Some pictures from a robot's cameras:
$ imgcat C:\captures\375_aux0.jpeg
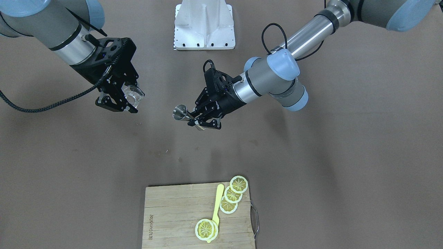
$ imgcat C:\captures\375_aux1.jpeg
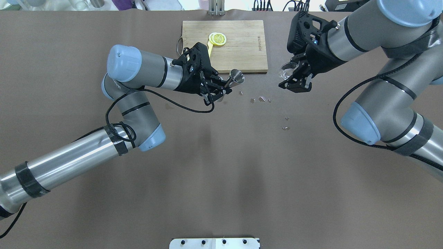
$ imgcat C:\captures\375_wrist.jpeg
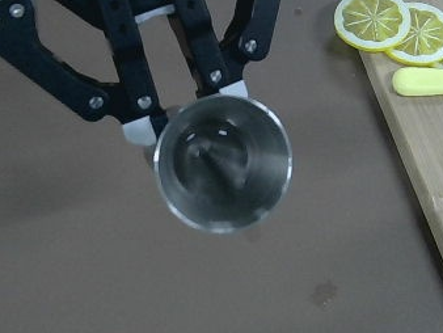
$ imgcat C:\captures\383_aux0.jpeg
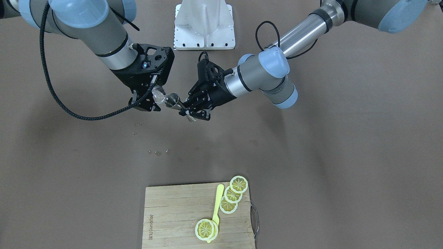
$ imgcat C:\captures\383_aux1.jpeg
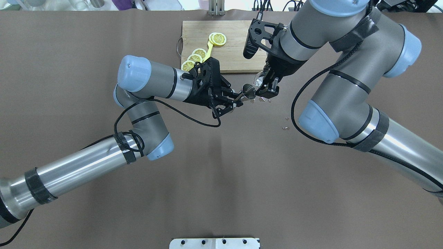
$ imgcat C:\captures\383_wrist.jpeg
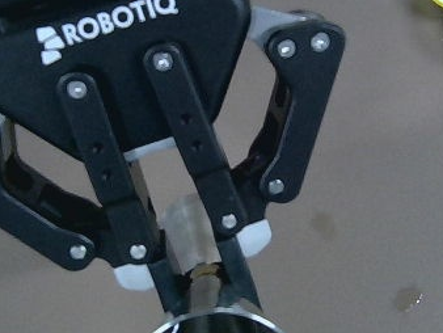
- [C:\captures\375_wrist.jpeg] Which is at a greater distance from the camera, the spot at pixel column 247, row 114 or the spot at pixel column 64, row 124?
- Comparing how far the spot at pixel column 247, row 114 and the spot at pixel column 64, row 124 are from the camera, the farther is the spot at pixel column 64, row 124.
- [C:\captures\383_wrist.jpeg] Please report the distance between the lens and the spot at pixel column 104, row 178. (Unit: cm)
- The camera depth at the spot at pixel column 104, row 178 is 18.5 centimetres.
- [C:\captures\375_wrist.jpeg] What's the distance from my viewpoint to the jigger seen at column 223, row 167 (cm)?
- The picture puts the jigger seen at column 223, row 167 at a depth of 24.1 centimetres.
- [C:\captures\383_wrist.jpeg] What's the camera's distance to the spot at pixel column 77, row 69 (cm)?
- In camera coordinates, the spot at pixel column 77, row 69 has a depth of 17.3 centimetres.
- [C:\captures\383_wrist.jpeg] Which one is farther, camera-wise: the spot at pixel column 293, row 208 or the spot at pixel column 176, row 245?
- From the camera's viewpoint, the farther of the spot at pixel column 293, row 208 and the spot at pixel column 176, row 245 is the spot at pixel column 293, row 208.
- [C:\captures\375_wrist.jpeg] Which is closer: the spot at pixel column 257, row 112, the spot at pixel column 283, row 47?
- Looking at the spot at pixel column 257, row 112 and the spot at pixel column 283, row 47, the camera sits closer to the spot at pixel column 257, row 112.
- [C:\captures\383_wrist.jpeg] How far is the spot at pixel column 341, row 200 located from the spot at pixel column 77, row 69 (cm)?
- The direct distance between the spot at pixel column 341, row 200 and the spot at pixel column 77, row 69 works out to 25.1 centimetres.
